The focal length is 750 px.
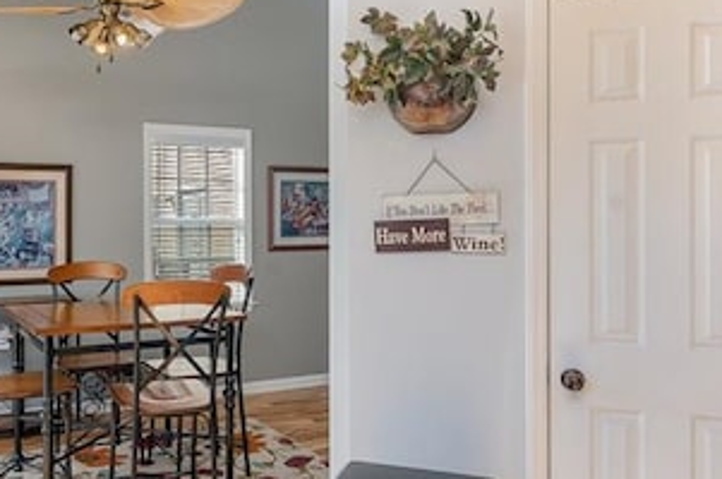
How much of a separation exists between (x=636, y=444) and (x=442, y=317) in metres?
0.63

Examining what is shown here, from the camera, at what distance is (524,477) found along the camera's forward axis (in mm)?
2332

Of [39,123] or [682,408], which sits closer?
[682,408]

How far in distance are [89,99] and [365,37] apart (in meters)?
3.08

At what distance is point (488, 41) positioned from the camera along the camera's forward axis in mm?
2302

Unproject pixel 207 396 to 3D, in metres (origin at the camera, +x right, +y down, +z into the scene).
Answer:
(-0.72, 0.72, 3.40)

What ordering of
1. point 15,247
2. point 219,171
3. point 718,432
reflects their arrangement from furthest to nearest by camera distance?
point 219,171, point 15,247, point 718,432

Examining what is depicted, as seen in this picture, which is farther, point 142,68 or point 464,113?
point 142,68

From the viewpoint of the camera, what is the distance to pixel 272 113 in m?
5.80

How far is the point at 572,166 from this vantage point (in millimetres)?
2285

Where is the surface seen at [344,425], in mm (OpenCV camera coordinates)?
(-70, 607, 2498)

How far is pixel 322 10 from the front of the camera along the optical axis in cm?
594

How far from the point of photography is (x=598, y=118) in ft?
7.42

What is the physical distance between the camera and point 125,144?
5021 millimetres

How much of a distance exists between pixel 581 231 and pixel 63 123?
145 inches

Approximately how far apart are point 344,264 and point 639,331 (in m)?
0.87

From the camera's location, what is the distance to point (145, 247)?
515cm

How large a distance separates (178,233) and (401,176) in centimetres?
335

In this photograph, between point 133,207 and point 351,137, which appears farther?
point 133,207

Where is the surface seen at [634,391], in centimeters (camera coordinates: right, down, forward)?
(75, 42, 228)

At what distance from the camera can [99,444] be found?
432cm

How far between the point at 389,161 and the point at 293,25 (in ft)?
12.4

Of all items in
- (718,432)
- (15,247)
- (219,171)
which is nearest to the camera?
(718,432)
